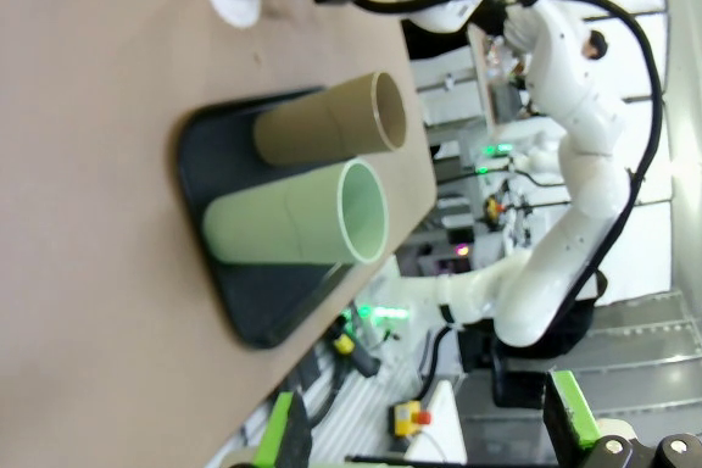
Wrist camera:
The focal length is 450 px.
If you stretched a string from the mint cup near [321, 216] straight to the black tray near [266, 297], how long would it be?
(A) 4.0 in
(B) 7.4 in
(B) 7.4 in
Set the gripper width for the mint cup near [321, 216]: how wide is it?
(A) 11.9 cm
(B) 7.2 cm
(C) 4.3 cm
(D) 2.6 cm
(B) 7.2 cm
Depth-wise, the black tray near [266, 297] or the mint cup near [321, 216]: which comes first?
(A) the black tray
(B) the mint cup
(B) the mint cup
